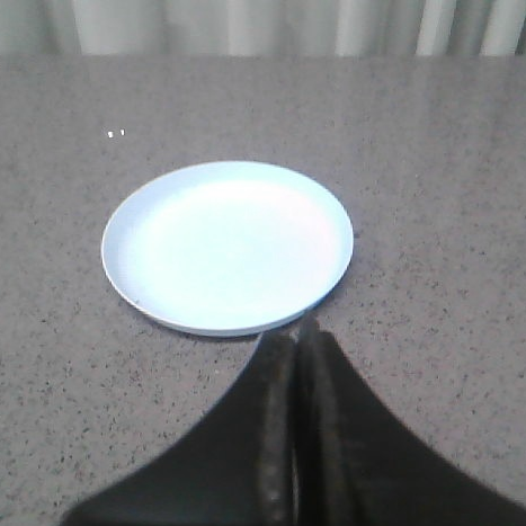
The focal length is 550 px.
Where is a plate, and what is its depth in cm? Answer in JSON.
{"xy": [224, 248], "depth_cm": 42.6}
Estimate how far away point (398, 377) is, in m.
0.345
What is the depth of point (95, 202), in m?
0.462
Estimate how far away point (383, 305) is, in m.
0.388
